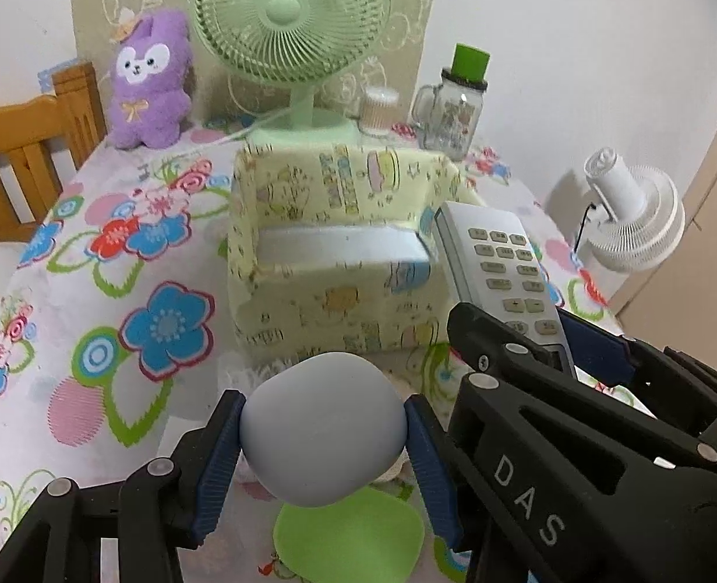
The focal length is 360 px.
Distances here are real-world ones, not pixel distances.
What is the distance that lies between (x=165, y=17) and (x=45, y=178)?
15.61 inches

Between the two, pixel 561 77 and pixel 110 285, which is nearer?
pixel 110 285

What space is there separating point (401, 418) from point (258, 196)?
261mm

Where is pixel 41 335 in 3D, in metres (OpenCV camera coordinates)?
(-0.283, 0.037, 0.226)

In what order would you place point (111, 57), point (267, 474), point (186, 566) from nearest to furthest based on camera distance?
1. point (267, 474)
2. point (186, 566)
3. point (111, 57)

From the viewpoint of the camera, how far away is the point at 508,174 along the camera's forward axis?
1.817 feet

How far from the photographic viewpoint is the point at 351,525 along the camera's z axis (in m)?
0.187

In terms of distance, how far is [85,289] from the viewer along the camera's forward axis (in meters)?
0.269

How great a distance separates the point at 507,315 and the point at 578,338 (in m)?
0.037

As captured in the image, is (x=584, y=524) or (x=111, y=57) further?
(x=111, y=57)

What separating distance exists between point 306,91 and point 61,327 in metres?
0.419

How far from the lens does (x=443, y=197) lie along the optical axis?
325 millimetres

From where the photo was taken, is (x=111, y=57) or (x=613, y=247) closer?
(x=111, y=57)

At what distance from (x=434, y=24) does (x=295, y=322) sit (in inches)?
22.56

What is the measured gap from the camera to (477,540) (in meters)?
0.058

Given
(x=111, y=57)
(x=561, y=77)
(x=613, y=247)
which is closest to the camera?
(x=111, y=57)

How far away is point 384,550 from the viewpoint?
17.9cm

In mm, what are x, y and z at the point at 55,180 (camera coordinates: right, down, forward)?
(-596, -235, 500)

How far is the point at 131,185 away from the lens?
1.255 ft

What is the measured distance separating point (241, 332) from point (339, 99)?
0.508 meters

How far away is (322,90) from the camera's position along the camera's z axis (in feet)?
1.805

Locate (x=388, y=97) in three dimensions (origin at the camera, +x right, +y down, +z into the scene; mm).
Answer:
(54, -305, 507)

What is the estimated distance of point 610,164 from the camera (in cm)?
58.0
